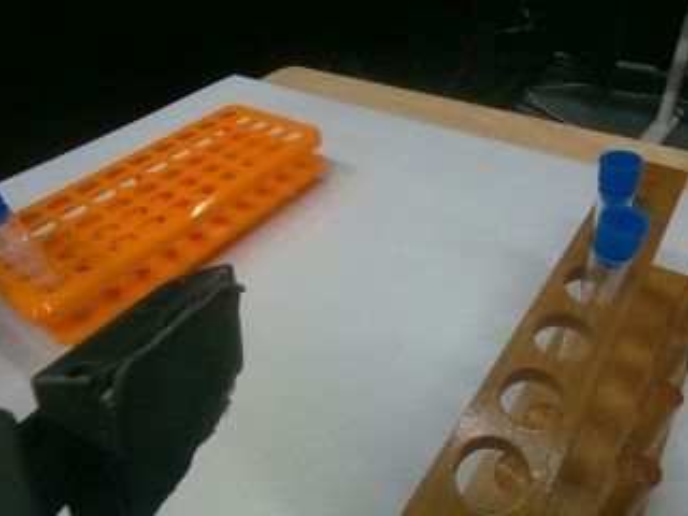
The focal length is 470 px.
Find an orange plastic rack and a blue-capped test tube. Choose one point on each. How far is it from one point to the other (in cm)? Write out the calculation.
Orange plastic rack: at (127, 228), depth ≈ 31.5 cm
Blue-capped test tube: at (624, 224), depth ≈ 15.9 cm
Gap in the image plane ≈ 26.7 cm
Depth gap = 31.5 - 15.9 = 15.6 cm
Total distance = sqrt(gap in the image plane^2 + depth gap^2) = sqrt(26.7^2 + 15.6^2) = 30.9 cm
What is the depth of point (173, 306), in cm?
7.0
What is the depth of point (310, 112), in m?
0.530
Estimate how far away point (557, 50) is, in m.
2.047
